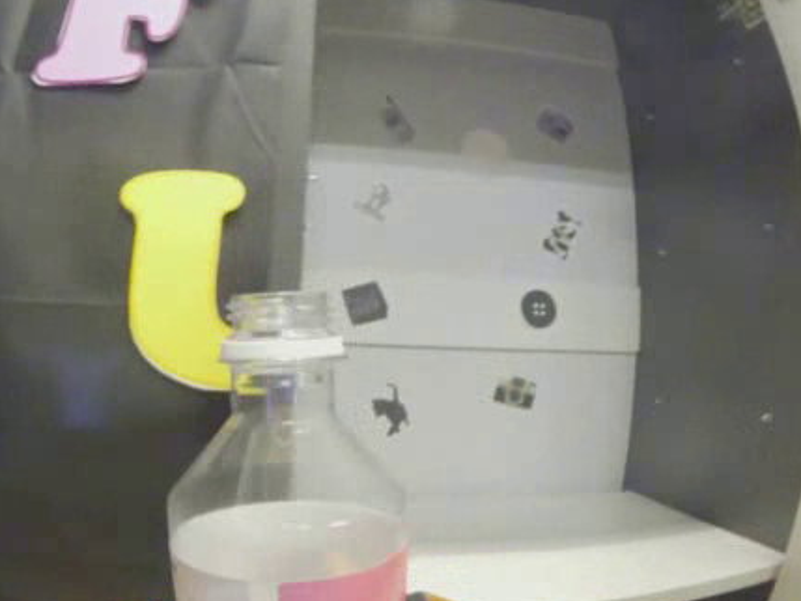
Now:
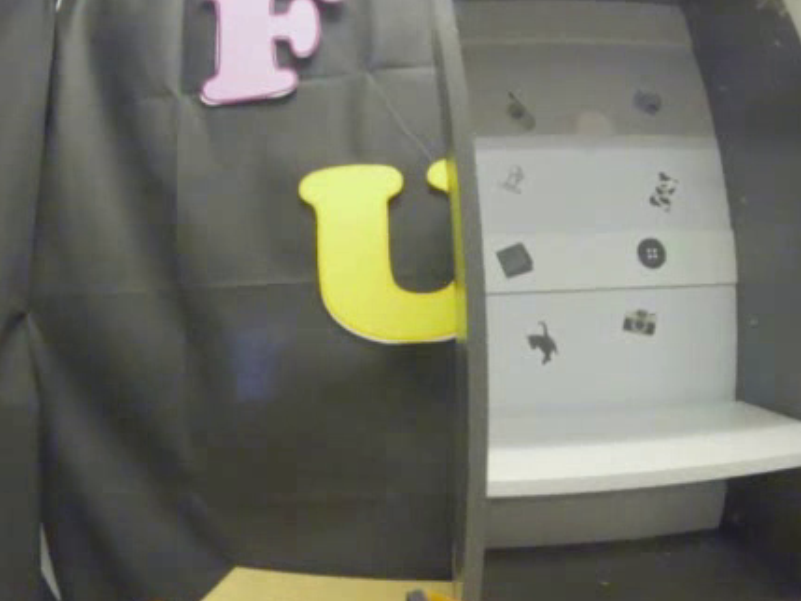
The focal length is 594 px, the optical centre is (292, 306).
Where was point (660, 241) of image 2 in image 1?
[550, 295]
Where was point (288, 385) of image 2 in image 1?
[77, 427]
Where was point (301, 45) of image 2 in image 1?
[158, 28]
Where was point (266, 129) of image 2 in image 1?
[98, 120]
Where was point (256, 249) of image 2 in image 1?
[60, 259]
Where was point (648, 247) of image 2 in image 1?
[535, 300]
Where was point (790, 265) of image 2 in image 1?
[722, 336]
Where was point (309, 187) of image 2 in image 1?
[133, 192]
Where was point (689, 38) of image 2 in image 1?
[615, 56]
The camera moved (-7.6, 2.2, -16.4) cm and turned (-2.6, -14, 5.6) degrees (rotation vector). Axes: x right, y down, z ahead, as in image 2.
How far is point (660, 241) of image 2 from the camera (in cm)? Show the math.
Same point in image 1: (550, 295)
Lens distortion: too large to triangulate
Depth by eye ≈ 67.5 cm
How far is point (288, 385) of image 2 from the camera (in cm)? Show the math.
Same point in image 1: (77, 427)
Lens distortion: too large to triangulate
Depth by eye ≈ 98.4 cm
